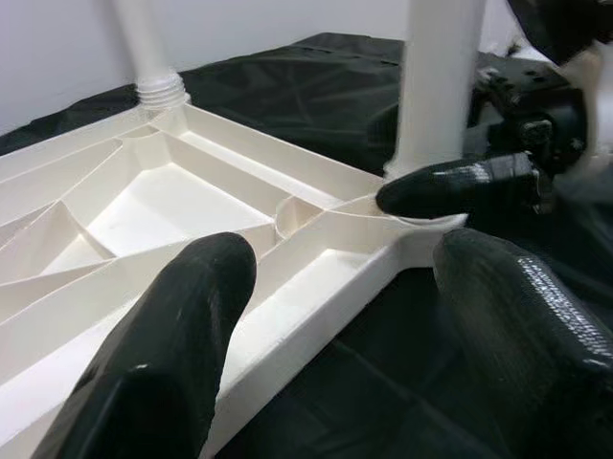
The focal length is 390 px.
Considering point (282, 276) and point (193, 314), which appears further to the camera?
point (282, 276)

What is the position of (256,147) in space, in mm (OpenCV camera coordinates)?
(-43, -65, 310)

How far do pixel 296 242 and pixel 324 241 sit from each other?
0.065 feet

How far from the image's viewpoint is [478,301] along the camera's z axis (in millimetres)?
76

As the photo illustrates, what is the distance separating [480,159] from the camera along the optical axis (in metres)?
0.173

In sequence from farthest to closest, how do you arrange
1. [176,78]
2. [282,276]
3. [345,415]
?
[176,78] > [282,276] > [345,415]

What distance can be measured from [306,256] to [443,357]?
8.3 cm

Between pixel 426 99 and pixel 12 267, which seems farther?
pixel 12 267

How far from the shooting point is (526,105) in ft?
0.602

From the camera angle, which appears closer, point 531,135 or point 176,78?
point 531,135

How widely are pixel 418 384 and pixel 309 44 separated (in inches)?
23.51

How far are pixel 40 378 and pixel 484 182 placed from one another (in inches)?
8.42

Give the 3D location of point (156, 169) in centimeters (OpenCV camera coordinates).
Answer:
(-13.0, -5.1, 33.0)

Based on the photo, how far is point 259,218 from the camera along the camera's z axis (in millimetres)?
256

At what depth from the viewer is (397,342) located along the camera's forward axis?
0.169m

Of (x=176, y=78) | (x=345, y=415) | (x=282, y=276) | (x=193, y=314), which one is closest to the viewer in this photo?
(x=193, y=314)

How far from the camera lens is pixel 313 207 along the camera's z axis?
0.735ft

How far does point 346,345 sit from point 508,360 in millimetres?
110

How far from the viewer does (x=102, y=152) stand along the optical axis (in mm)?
316

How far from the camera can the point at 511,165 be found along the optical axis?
0.562 feet

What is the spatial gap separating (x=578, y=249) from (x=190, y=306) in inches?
8.17

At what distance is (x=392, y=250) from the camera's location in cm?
18.7

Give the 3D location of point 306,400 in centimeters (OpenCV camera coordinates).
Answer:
(-0.1, 6.8, 15.5)
